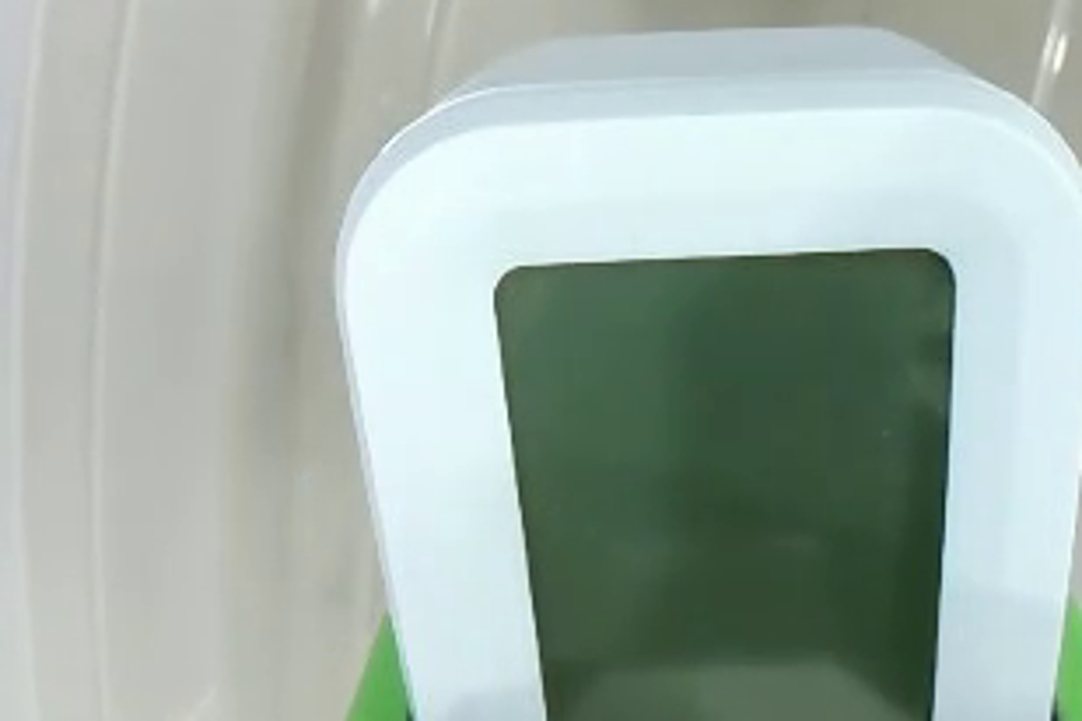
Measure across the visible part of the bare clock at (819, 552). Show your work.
Actual span ≈ 6.0 cm
Edge pixels: (381, 556), (1068, 551)
Span in the image = √((1068 - 381)² + (556 - 551)²) = 687 px
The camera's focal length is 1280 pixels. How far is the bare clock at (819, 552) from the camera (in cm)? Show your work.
Distance from the camera = focal length × actual span / span in the image = 1280 × 6.0 / 687 = 11.2 cm
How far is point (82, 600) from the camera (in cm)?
27.8
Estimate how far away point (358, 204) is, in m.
0.098
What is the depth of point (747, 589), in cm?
10.9
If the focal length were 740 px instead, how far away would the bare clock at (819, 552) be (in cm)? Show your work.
Distance from the camera = focal length × actual span / span in the image = 740 × 6.0 / 687 = 6.5 cm
